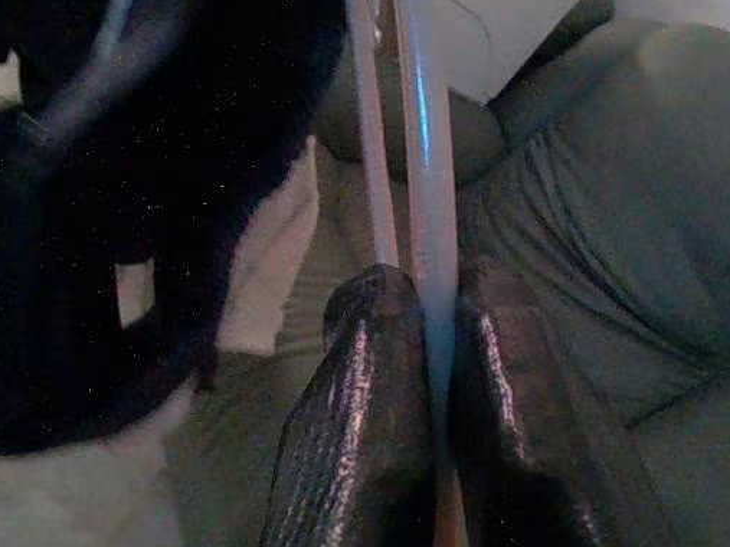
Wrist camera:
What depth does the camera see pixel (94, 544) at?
Approximately 74.0 cm.
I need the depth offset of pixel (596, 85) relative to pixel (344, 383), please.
It's 86.1 cm farther away.
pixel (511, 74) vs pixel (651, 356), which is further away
I'd go with pixel (511, 74).
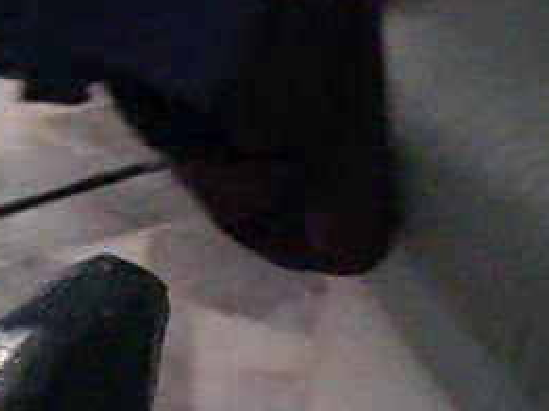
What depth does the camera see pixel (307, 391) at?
Approximately 91.9 cm.
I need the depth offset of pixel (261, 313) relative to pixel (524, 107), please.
It's 38.7 cm farther away.
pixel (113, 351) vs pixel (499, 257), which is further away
I'd go with pixel (499, 257).
